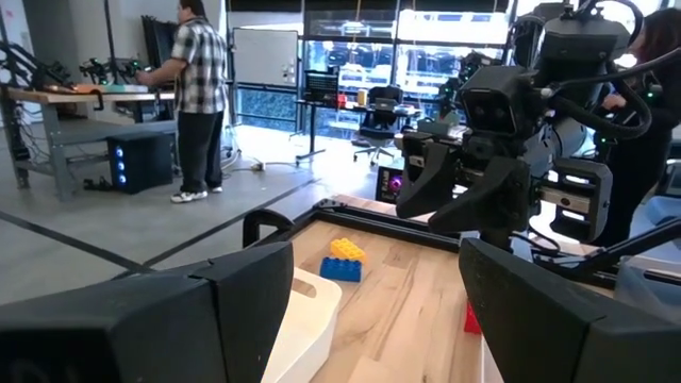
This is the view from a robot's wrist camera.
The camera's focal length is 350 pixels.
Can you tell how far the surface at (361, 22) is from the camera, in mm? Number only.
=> 4332
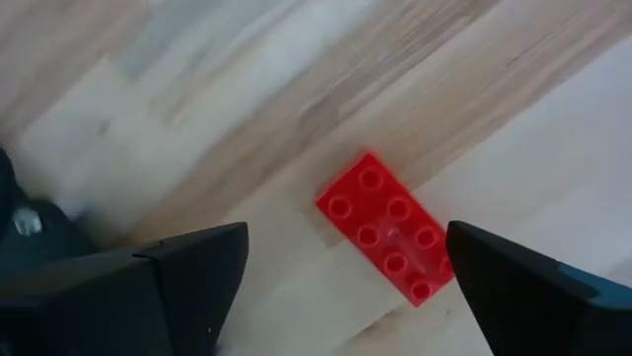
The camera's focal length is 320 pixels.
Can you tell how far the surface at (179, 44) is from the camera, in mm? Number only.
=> 137
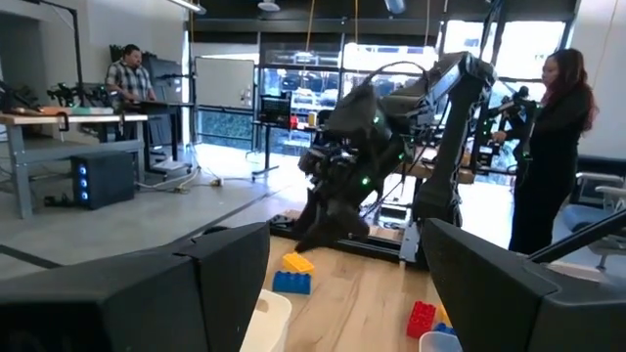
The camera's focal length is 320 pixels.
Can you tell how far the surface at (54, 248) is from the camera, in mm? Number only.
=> 2240
